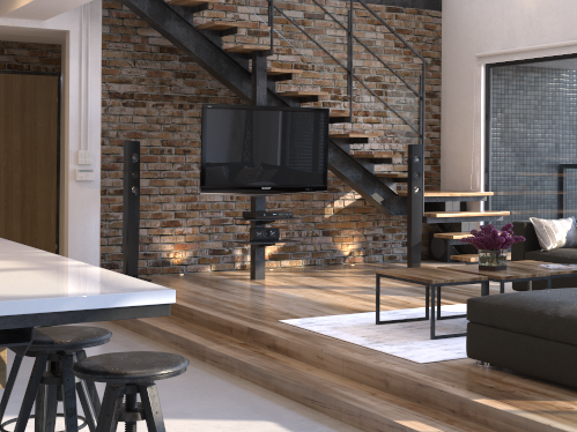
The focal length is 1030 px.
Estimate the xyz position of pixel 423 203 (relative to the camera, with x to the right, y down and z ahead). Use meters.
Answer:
(1.27, -0.11, 9.58)

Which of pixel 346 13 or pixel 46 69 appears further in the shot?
pixel 46 69

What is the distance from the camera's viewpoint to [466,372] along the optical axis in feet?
16.7

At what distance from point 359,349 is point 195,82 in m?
4.48

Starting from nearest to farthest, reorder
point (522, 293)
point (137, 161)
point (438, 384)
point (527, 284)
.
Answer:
1. point (438, 384)
2. point (522, 293)
3. point (527, 284)
4. point (137, 161)

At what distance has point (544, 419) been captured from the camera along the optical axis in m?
4.15

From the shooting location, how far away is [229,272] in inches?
383

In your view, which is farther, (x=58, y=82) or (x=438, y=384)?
(x=58, y=82)

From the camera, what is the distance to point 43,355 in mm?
3782

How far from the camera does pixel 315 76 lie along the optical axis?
33.3ft

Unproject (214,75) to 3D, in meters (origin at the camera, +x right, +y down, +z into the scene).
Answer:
(-0.65, -1.26, 9.21)

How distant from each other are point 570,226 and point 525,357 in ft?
10.6

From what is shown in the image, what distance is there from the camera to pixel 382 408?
481cm

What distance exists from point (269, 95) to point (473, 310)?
462 centimetres

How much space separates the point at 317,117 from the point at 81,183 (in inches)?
83.7

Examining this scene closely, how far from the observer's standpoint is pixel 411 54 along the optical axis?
1064 centimetres

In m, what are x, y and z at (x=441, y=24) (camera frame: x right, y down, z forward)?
(1.63, -2.05, 10.80)

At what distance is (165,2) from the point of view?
8.83m

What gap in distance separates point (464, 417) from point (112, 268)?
5308 mm

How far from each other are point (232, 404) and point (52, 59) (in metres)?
6.32

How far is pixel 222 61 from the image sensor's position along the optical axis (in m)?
9.18

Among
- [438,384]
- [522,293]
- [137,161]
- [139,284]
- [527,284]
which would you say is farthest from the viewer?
[137,161]
